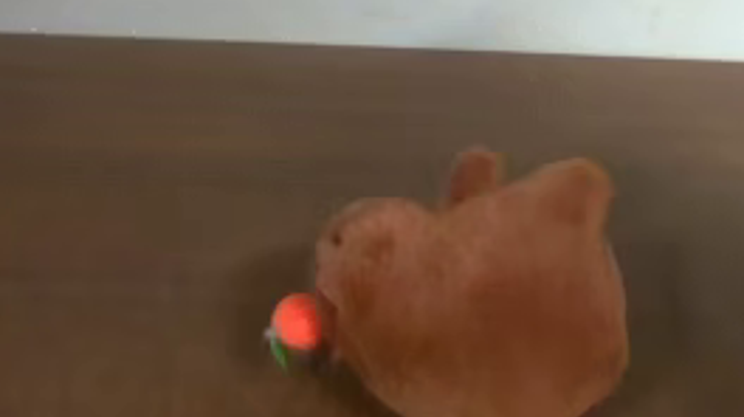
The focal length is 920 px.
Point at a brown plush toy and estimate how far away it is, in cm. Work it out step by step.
Position in the image: (469, 314)
Endpoints: (352, 205), (624, 364)
Span in pixels = sqrt((624 - 352)**2 + (364 - 205)**2) = 315 px
Actual span ~ 11.0 cm
Distance = focal length * actual span / span in pixels = 920 * 11.0 / 315 = 32.1 cm
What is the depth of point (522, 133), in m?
0.53
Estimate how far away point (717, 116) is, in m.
0.56
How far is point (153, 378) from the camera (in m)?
0.34
